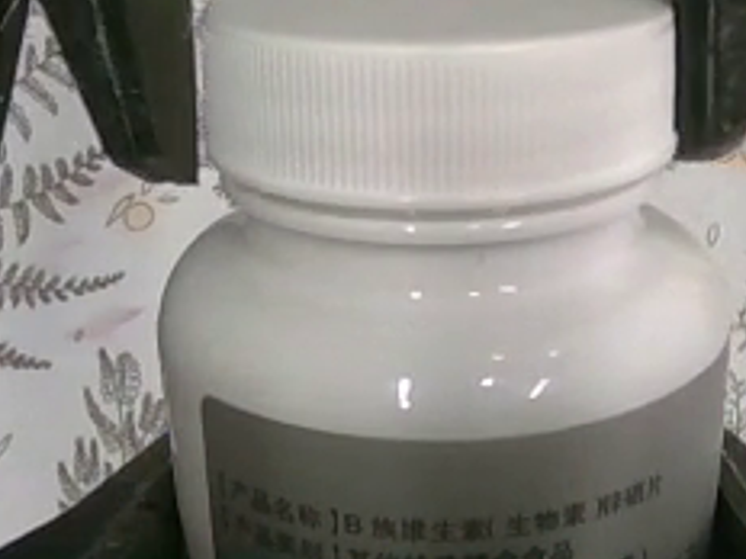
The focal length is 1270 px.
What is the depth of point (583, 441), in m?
0.094
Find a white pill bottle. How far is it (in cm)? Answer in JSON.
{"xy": [442, 348], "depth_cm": 9.2}
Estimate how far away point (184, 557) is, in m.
0.119
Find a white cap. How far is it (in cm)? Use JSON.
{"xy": [361, 91], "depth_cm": 8.8}
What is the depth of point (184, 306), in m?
0.103
